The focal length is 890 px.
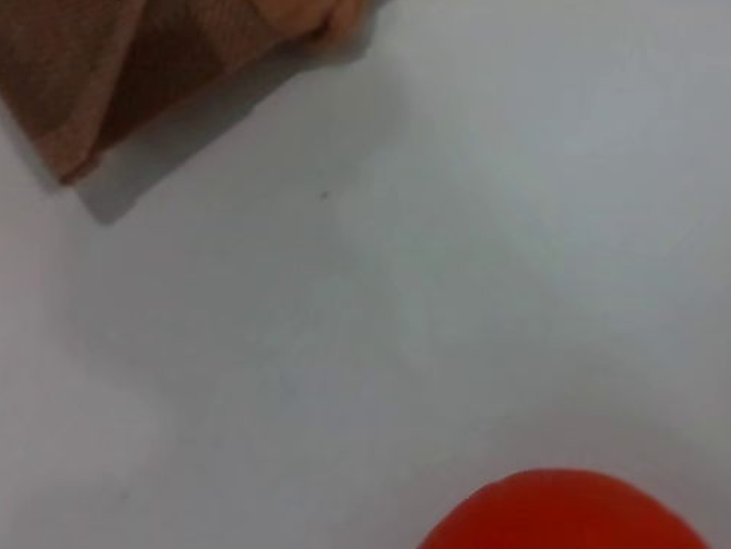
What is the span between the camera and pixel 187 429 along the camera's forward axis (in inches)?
10.56

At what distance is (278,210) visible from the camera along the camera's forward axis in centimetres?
28.6

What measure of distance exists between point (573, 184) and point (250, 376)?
0.379 feet

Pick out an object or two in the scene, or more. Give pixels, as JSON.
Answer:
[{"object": "handbag", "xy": [95, 34]}]

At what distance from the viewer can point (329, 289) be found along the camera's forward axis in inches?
10.89

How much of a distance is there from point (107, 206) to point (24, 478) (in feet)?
0.288

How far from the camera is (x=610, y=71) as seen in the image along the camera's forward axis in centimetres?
28.8

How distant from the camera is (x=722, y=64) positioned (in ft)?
0.932

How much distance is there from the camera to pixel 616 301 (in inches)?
10.46

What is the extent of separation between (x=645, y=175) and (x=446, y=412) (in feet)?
0.315

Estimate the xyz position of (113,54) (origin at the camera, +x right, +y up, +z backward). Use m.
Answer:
(-0.073, 0.064, -0.263)

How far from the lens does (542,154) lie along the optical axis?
0.282 m

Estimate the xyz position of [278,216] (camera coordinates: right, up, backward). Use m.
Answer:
(-0.028, 0.018, -0.286)

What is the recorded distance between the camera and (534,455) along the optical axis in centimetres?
25.5

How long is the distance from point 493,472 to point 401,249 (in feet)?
0.240
